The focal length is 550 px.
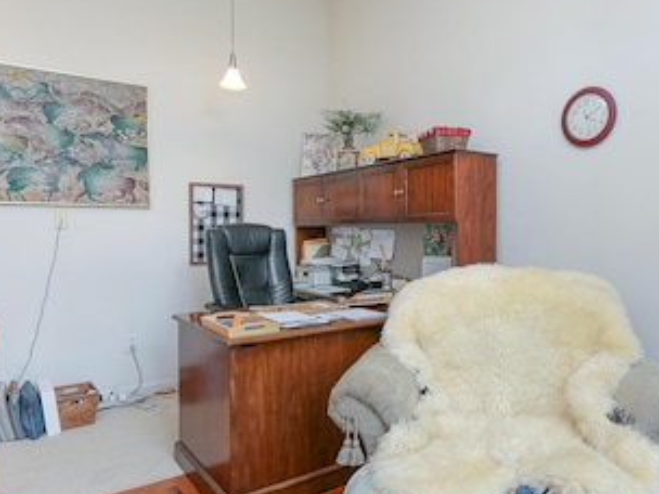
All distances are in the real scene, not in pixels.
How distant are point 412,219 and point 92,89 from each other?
86.7 inches

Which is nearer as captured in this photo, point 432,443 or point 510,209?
point 432,443

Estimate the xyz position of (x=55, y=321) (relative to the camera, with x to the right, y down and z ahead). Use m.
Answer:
(-1.71, 0.51, 3.66)

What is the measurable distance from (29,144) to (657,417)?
364cm

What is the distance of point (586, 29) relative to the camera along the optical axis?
2611 mm

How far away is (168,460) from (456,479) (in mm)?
1969

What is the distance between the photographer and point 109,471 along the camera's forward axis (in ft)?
8.71

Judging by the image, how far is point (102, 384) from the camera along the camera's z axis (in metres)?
3.80

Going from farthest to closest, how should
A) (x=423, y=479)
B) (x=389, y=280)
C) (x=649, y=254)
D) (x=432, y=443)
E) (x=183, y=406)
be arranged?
(x=389, y=280)
(x=183, y=406)
(x=649, y=254)
(x=432, y=443)
(x=423, y=479)

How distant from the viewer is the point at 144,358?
3964 millimetres

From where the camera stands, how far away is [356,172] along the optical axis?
370 centimetres

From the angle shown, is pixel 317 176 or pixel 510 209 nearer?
pixel 510 209

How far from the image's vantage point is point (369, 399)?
1.52 m

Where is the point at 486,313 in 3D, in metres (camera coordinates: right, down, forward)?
(0.56, 0.24, 1.87)

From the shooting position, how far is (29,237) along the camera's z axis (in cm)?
360

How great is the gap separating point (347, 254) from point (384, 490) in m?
2.98

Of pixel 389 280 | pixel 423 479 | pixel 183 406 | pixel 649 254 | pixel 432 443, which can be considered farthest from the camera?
pixel 389 280

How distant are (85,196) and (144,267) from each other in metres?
0.57

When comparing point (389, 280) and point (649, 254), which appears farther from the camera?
point (389, 280)

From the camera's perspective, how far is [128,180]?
387cm

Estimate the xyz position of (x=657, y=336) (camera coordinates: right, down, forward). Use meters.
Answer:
(1.46, 0.40, 2.24)

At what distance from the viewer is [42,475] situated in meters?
2.62

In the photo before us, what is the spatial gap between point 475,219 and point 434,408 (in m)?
1.55
